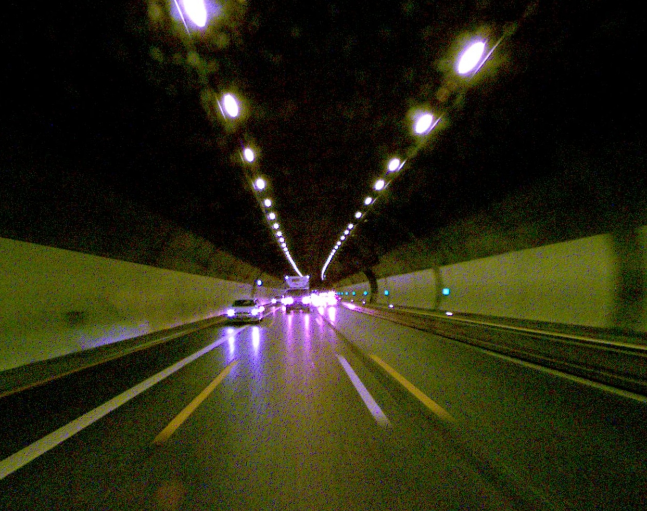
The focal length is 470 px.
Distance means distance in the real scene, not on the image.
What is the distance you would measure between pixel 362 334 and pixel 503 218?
27.1ft

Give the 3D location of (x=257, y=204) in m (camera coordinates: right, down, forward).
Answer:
(-4.09, -3.00, 28.86)

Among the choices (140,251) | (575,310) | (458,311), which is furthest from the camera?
(458,311)

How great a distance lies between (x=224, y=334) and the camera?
1991 centimetres

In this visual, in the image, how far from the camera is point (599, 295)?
53.3 feet

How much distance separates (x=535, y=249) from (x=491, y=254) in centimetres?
431

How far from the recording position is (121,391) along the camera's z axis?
27.0ft

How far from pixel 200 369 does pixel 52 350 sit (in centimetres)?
467

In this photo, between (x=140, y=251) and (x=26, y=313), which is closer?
(x=26, y=313)

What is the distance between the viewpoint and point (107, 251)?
51.5 feet

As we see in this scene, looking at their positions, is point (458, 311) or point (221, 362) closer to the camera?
point (221, 362)

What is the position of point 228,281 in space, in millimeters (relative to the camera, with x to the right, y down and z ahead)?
(-8595, 2359, 41976)

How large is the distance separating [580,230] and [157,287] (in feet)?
57.4

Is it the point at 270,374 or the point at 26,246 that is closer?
the point at 270,374

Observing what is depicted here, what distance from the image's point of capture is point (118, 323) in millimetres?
16940

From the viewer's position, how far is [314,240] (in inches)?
2316

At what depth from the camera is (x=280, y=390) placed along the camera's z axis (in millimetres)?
8152

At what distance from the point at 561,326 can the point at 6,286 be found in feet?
59.0

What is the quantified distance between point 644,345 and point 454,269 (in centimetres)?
1857

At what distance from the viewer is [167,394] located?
8.01 metres

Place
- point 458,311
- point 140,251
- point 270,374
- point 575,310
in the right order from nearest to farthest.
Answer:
point 270,374 < point 575,310 < point 140,251 < point 458,311

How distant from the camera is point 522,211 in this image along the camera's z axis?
1937 centimetres

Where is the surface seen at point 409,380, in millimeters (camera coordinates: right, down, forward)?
(1607, 2350, 8834)
